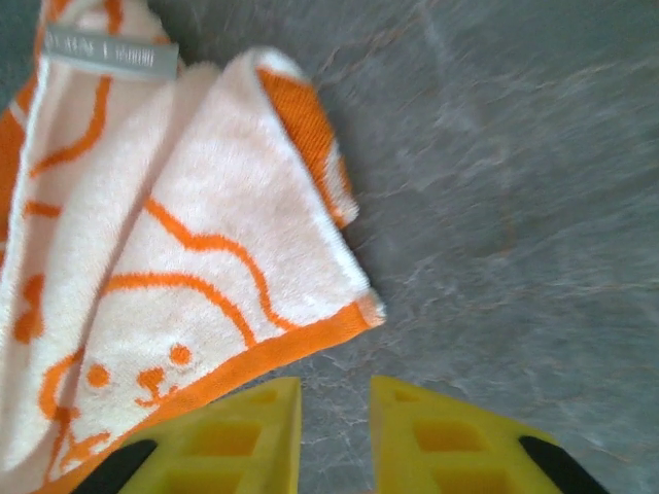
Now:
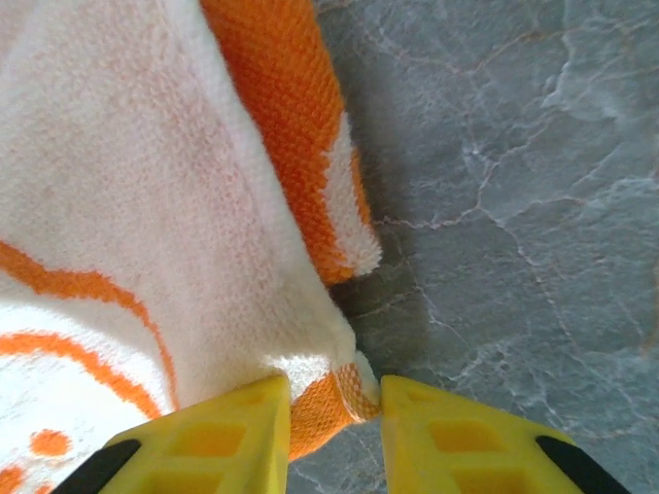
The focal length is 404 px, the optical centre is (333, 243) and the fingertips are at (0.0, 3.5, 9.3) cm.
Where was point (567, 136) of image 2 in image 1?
[449, 141]
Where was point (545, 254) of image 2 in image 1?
[445, 205]
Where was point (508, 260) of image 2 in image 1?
[426, 210]
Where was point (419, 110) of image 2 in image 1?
[374, 134]
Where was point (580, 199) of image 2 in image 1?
[459, 173]
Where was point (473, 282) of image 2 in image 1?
[410, 224]
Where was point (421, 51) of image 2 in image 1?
[373, 104]
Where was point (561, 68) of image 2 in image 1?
[442, 106]
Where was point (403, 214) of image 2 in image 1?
[369, 190]
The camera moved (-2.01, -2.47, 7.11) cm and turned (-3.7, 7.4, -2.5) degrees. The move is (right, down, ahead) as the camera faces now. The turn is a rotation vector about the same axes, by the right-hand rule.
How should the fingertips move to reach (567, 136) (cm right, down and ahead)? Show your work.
Match in image 1: (449, 141)
Lens distortion: small
With the camera's turn undone = (449, 141) rotated by (3.7, -7.4, 2.5) degrees = (401, 120)
Disparity in x = 401 − 567 = -166 px
Pixels from centre = 401 − 333 = 68 px
Depth = (focal length × move right − pixels from centre × move ahead) / disparity = (404 × (-2.01) − 68 × 7.11) / (-166) = (-812.04 − 483.48) / (-166) = -1295.52 / (-166) = 7.8 cm
Right of the camera = (x − centre x) × depth / focal length = (567 − 333) × 7.8 / 404 = 4.5 cm
Down from the camera = (y − centre y) × depth / focal length = (136 − 243) × 7.8 / 404 = -2.1 cm
Offset = (right, down, depth) − fingertips = (4.5, -2.1, 7.8) − (0.0, 3.5, 9.3) = (4.5, -5.6, -1.5) cm
Between the fingers? no
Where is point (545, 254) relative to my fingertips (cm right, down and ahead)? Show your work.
Match in image 1: (445, 205)
Lens distortion: small
With the camera's turn undone = (445, 205) rotated by (3.7, -7.4, 2.5) degrees = (393, 184)
Disparity in x = 393 − 545 = -152 px
Pixels from centre = 393 − 333 = 60 px
Depth = (focal length × move right − pixels from centre × move ahead) / disparity = (404 × (-2.01) − 60 × 7.11) / (-152) = (-812.04 − 426.6) / (-152) = -1238.64 / (-152) = 8.1 cm
Right of the camera = (x − centre x) × depth / focal length = (545 − 333) × 8.1 / 404 = 4.3 cm
Down from the camera = (y − centre y) × depth / focal length = (254 − 243) × 8.1 / 404 = 0.2 cm
Offset = (right, down, depth) − fingertips = (4.3, 0.2, 8.1) − (0.0, 3.5, 9.3) = (4.3, -3.3, -1.2) cm
Between the fingers? no
